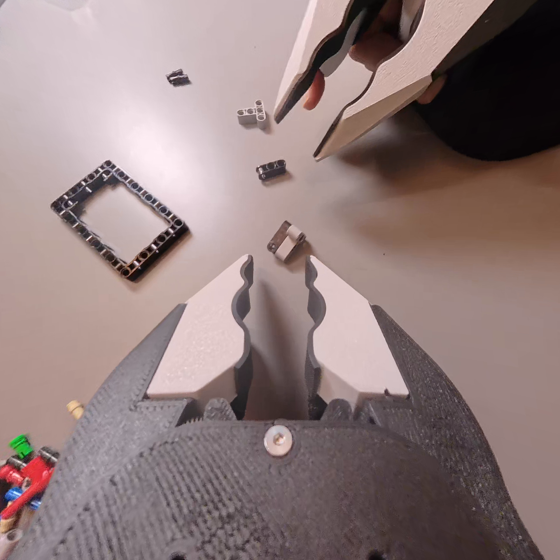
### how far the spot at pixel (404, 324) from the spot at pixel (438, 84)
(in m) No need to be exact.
It comes to 0.14 meters.

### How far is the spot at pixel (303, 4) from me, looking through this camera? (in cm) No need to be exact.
I'd estimate 24 centimeters.

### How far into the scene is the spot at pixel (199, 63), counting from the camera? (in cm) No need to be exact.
Roughly 22 centimeters.

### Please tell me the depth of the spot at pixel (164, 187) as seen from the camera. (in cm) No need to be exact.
I'd say 18 centimeters.

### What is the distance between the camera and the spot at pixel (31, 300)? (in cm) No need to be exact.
Roughly 16 centimeters from the viewpoint.

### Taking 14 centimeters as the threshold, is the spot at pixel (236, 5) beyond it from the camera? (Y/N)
Y

